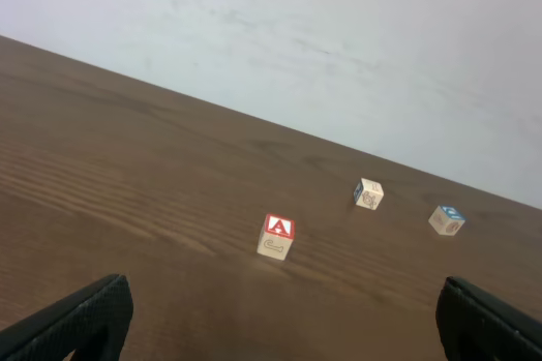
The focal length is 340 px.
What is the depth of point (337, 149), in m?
0.609
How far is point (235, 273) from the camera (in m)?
0.309
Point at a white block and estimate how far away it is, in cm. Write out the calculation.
Location: (446, 220)
Edge pixels: (435, 209), (457, 231)
Size in the image = √((457 − 435)² + (231 − 209)²) = 31 px
True size ≈ 4.2 cm
Distance = focal length × true size ÷ size in the image = 340 × 4.2 ÷ 31 = 46.1 cm
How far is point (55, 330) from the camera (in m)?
0.065
